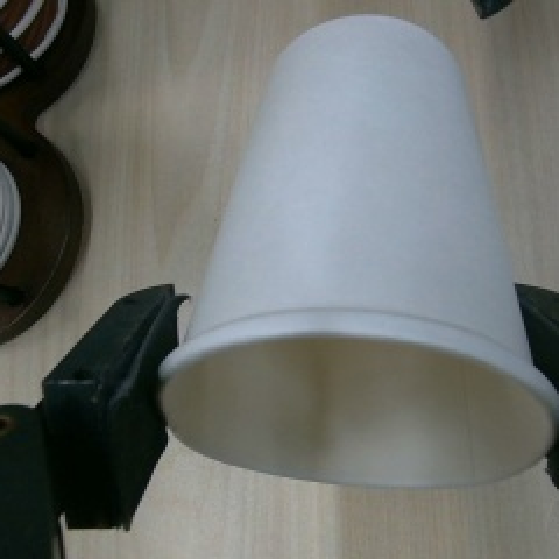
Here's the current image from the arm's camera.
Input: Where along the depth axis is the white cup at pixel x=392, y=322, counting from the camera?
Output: 57 millimetres
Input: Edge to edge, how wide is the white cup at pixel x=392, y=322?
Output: 47 millimetres
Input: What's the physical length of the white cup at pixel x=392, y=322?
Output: 77 millimetres
